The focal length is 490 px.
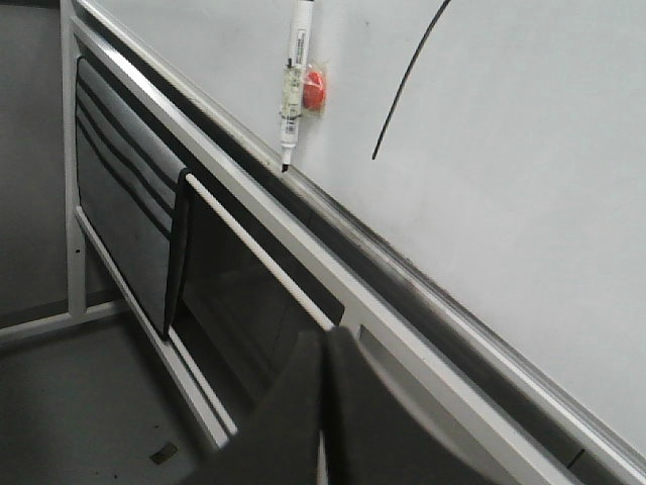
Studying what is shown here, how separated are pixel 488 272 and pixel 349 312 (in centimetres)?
13.4

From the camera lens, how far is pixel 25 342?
123.6cm

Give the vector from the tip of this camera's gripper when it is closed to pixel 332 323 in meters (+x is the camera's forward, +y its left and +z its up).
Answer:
(0.317, -0.004, -0.049)

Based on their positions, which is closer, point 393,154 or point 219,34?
point 393,154

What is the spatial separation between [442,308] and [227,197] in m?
0.296

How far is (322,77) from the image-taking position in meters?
0.379

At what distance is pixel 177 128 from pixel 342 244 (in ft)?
0.987

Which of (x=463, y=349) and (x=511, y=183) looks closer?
(x=511, y=183)

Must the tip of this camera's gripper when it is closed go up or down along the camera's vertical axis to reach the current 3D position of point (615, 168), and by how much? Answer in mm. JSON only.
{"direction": "up", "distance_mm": 62}

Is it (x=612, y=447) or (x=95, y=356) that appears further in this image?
(x=95, y=356)

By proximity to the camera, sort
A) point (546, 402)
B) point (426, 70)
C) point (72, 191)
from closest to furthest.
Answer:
point (546, 402) < point (426, 70) < point (72, 191)

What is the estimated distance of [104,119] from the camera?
77.6 centimetres

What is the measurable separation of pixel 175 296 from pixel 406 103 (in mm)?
509

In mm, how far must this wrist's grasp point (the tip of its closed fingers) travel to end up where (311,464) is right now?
53

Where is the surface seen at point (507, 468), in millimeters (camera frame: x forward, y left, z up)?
(311, -112, -147)

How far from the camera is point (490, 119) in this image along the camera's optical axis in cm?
28.0

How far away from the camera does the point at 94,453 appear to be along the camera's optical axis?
41.77 inches

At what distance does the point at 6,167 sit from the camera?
953 mm

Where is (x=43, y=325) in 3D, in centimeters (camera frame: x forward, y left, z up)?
(122.1, 69.3, -23.0)

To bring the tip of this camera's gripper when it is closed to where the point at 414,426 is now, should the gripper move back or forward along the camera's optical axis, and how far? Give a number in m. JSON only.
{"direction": "back", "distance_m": 0.044}

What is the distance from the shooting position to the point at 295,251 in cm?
44.2

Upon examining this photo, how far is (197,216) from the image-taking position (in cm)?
63.1

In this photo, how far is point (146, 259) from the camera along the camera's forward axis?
74.5 centimetres

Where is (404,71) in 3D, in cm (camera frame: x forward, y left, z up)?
(32.0, -5.0, 10.4)

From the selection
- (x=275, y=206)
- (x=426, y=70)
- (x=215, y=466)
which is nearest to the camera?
(x=215, y=466)

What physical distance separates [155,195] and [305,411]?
2.091 feet

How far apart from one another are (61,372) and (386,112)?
1183 mm
